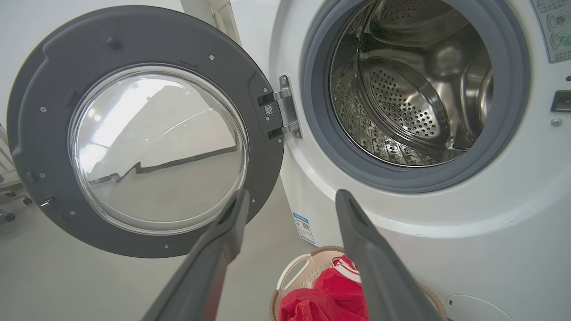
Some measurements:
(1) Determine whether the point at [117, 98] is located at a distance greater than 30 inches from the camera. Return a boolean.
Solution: false
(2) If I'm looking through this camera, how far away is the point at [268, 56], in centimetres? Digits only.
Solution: 43.5
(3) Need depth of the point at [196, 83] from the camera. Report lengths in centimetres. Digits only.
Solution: 36.9
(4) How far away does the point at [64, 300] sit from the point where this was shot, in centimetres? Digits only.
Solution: 60.2
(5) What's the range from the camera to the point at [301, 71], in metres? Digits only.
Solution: 0.415
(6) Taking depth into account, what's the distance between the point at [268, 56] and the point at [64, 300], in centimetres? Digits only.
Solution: 90.5
